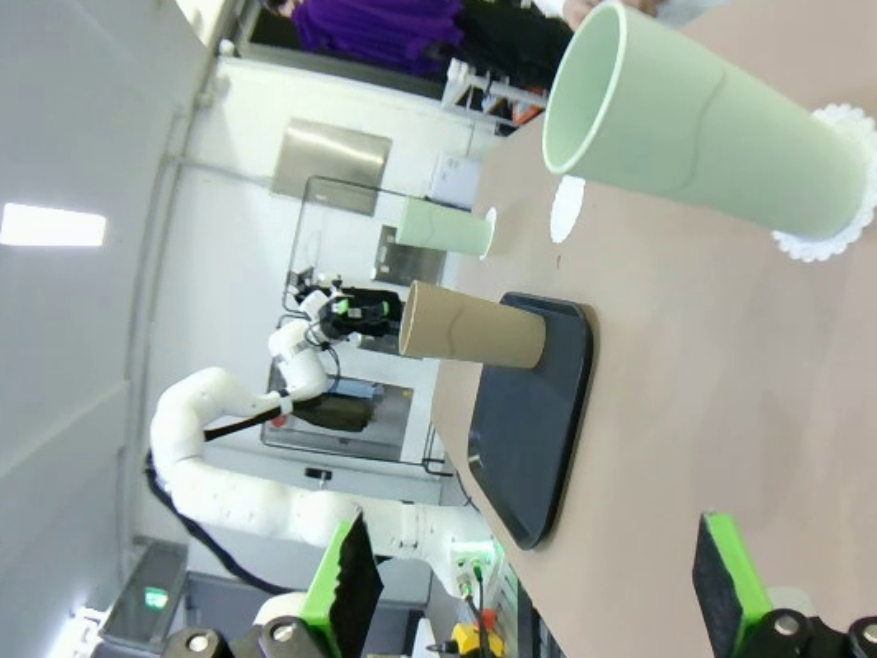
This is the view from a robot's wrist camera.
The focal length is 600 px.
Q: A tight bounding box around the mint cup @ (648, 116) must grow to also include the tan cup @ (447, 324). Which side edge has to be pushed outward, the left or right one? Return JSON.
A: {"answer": "left"}
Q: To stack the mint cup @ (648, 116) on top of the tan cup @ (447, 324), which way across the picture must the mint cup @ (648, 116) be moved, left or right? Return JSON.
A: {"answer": "left"}
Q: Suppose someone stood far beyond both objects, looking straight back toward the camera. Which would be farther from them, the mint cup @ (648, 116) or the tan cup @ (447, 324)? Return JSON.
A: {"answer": "the mint cup"}
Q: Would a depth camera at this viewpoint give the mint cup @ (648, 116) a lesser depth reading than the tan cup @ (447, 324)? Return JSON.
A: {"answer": "yes"}
